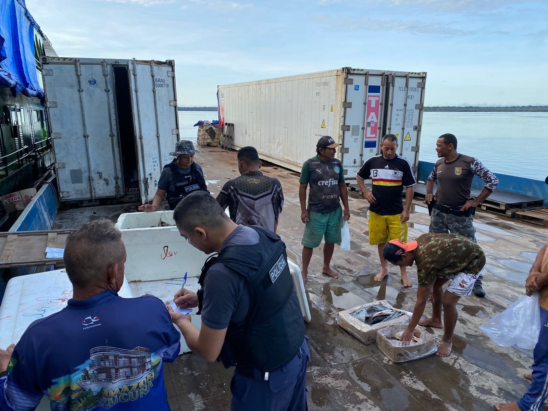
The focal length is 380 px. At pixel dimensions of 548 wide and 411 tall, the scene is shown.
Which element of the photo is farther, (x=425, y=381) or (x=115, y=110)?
(x=115, y=110)

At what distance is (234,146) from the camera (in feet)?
59.8

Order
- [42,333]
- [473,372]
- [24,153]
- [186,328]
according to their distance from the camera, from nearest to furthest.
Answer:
1. [42,333]
2. [186,328]
3. [473,372]
4. [24,153]

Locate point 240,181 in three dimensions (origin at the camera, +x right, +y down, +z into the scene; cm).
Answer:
(-32, -23, 367)

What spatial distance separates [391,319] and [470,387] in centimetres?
91

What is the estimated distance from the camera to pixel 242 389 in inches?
70.9

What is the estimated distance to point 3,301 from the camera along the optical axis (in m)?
2.26

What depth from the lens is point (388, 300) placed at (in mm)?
4461

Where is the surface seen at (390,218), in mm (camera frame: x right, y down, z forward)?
(1500, 165, 4848)

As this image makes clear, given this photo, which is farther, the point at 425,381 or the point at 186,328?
the point at 425,381

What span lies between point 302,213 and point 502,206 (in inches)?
208

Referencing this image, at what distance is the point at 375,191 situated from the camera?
4.89m

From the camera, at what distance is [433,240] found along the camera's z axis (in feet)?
10.5

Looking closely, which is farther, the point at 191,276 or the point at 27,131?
the point at 27,131

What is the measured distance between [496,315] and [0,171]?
850cm

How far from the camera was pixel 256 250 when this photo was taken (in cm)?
163

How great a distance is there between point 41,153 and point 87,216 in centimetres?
716

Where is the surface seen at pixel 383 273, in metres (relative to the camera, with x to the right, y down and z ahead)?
(1.45, 0.90, 4.98)

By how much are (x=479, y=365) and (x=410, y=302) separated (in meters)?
1.15

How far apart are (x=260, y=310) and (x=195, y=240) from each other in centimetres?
42

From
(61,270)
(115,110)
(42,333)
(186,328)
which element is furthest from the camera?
(115,110)

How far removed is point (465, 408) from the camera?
9.20 feet

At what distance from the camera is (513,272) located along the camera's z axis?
518cm
